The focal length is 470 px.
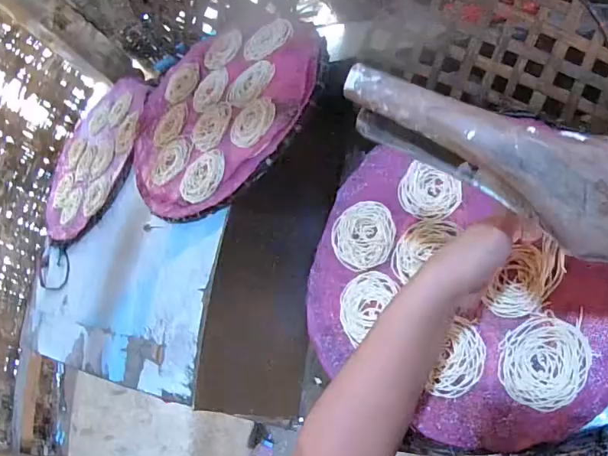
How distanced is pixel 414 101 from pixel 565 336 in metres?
0.248

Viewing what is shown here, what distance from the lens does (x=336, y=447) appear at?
0.322 m

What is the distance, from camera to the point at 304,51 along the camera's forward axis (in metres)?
0.636

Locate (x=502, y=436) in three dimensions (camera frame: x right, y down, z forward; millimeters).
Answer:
(159, 178, 342)

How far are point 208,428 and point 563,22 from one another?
145.0cm

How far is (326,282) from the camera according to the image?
0.510m

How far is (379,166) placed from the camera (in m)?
0.530

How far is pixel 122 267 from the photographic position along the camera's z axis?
702 millimetres

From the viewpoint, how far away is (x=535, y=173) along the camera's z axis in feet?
0.744

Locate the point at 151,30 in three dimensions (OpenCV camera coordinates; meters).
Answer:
(-0.409, -0.473, 1.051)

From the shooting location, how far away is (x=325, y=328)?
0.492 metres

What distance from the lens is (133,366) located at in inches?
23.96

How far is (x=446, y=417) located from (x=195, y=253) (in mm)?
372

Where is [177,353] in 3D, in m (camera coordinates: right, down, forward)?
(-0.167, 0.150, 0.567)

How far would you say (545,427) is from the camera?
1.065 ft

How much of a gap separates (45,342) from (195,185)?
45.8 cm
